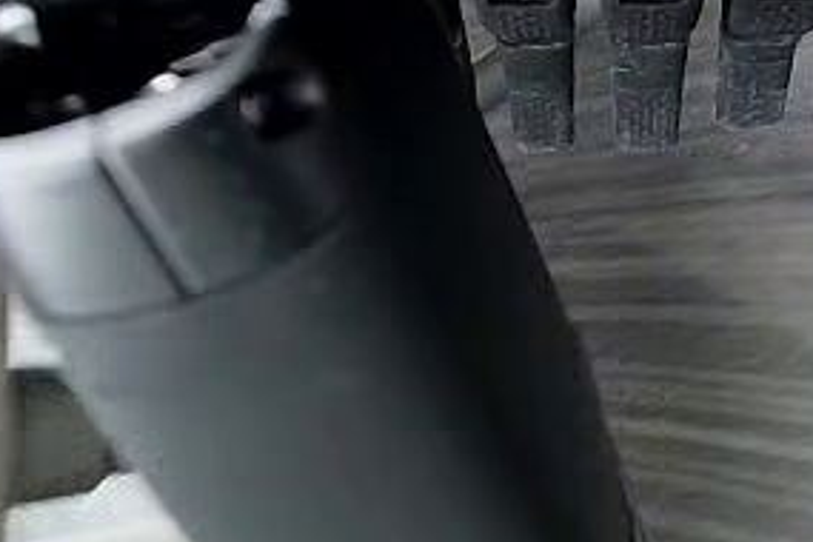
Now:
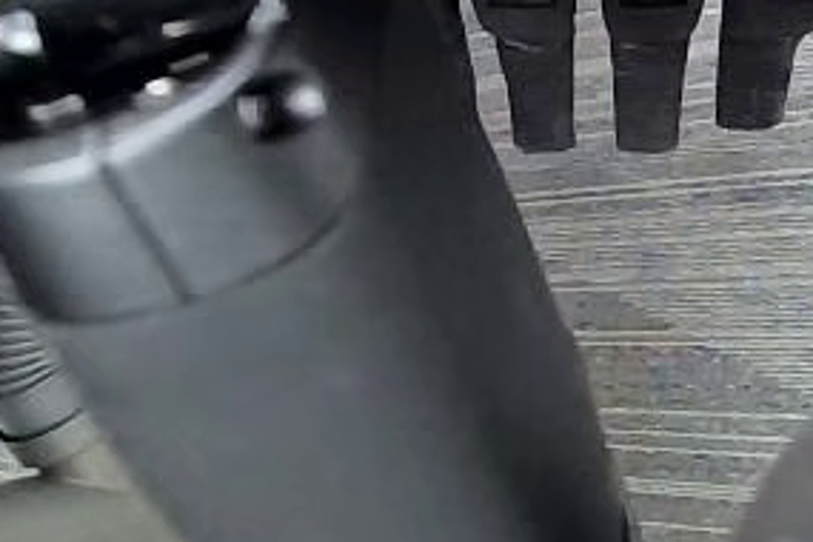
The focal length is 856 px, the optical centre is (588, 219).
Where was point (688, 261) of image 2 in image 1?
[766, 254]
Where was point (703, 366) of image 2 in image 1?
[776, 345]
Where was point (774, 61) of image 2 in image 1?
on the gripper
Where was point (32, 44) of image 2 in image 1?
on the gripper
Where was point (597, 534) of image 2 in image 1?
on the gripper
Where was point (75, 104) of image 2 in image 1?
on the gripper
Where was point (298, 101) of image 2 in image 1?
on the gripper
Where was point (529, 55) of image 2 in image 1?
on the gripper
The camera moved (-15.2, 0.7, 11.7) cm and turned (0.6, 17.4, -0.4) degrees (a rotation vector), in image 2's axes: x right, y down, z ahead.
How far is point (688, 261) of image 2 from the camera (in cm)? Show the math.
Match in image 1: (766, 254)
Lens distortion: small
Corrected for the turn = (766, 254) rotated by (-0.6, -17.4, 0.4) degrees = (503, 263)
Parallax in x = 503 − 688 = -185 px
Pixels from centre = 503 − 588 = -85 px
Depth = (focal length × move right − pixels from centre × move ahead) ÷ parallax = (856 × (-15.2) − (-85) × 11.7) ÷ (-185) = (-13011.2 − (-994.5)) ÷ (-185) = -12016.7 ÷ (-185) = 65.0 cm
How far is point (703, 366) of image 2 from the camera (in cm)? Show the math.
Match in image 1: (776, 345)
Lens distortion: small
Corrected for the turn = (776, 345) rotated by (-0.6, -17.4, 0.4) degrees = (512, 352)
Parallax in x = 512 − 703 = -191 px
Pixels from centre = 512 − 588 = -76 px
Depth = (focal length × move right − pixels from centre × move ahead) ÷ parallax = (856 × (-15.2) − (-76) × 11.7) ÷ (-191) = (-13011.2 − (-889.2)) ÷ (-191) = -12122 ÷ (-191) = 63.5 cm
